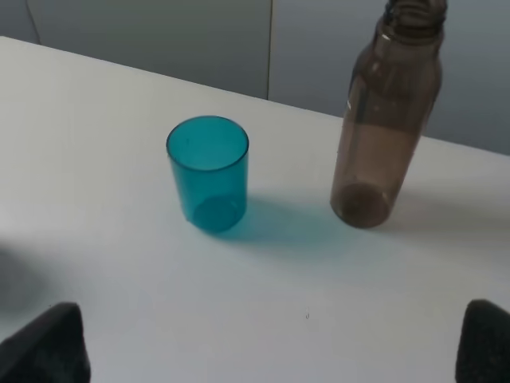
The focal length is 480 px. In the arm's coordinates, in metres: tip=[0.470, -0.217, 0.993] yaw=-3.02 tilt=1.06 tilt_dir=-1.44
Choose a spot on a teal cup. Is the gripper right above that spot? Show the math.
Teal cup: pixel (208, 171)
Where the gripper would land: below the picture
Offset right in the picture ~ -0.037 m
Offset up in the picture ~ 0.204 m
Picture right, in the arm's axes = (cos(yaw), sin(yaw)) = (cos(-3.02), sin(-3.02)) = (-0.993, -0.121)
Picture up, in the arm's axes = (-sin(yaw), cos(yaw)) = (0.121, -0.993)
Move = offset right * picture right + offset up * picture up = -0.037 * (-0.993, -0.121) + 0.204 * (0.121, -0.993) = (0.061, -0.198) m
New position = tip + move = (0.470, -0.217) + (0.061, -0.198) = (0.531, -0.415) m
Distance to move = sqrt(0.061**2 + (-0.198)**2) = 0.207 m
Lined up (within 0.02 m)? 0.207 >= 0.02, so no
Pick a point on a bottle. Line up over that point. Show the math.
Bottle: pixel (387, 120)
Where the gripper would land: below the picture
Offset right in the picture ~ 0.098 m
Offset up in the picture ~ 0.209 m
Picture right, in the arm's axes = (cos(yaw), sin(yaw)) = (cos(-3.02), sin(-3.02)) = (-0.993, -0.121)
Picture up, in the arm's axes = (-sin(yaw), cos(yaw)) = (0.121, -0.993)
Move = offset right * picture right + offset up * picture up = 0.098 * (-0.993, -0.121) + 0.209 * (0.121, -0.993) = (-0.072, -0.219) m
New position = tip + move = (0.470, -0.217) + (-0.072, -0.219) = (0.398, -0.436) m
Distance to move = sqrt((-0.072)**2 + (-0.219)**2) = 0.231 m
Lined up already (within 0.02 m)? 0.231 >= 0.02, so no
